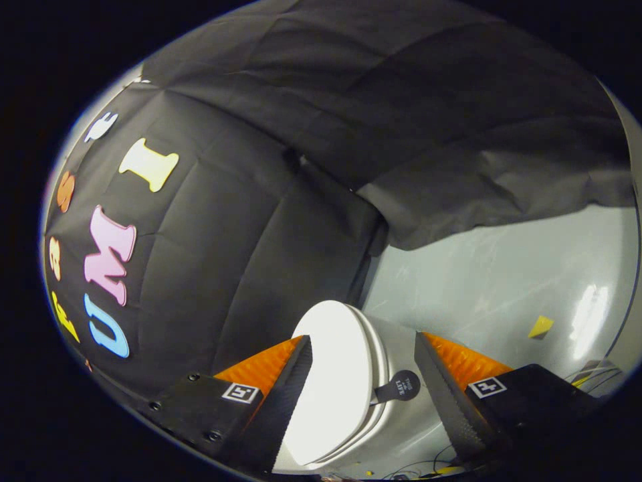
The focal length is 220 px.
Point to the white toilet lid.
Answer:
(337, 381)

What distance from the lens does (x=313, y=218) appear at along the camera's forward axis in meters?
0.766

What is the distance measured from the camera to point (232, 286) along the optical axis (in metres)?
0.682

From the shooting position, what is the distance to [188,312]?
63.3 cm

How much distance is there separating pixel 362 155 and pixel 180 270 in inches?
27.77

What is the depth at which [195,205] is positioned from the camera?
62.4 cm

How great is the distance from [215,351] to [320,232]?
0.664 meters

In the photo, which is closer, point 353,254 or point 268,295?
point 268,295

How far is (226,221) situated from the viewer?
66.5 cm

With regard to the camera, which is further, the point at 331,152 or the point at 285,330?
the point at 285,330

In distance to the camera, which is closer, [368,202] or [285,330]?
[285,330]

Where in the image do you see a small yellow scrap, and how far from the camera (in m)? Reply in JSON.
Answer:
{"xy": [540, 327], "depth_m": 0.208}

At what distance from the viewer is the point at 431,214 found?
2.102 feet

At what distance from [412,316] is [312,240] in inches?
17.30

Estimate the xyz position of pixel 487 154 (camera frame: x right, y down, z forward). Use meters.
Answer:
(0.347, -0.228, 0.340)

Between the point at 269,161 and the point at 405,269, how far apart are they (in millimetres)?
641

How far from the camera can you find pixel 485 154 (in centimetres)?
34.6

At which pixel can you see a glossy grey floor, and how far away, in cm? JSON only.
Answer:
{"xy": [497, 268], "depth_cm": 38.4}

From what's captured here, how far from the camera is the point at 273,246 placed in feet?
2.372

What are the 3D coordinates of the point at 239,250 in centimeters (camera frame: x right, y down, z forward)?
(-27.0, 3.1, 68.5)
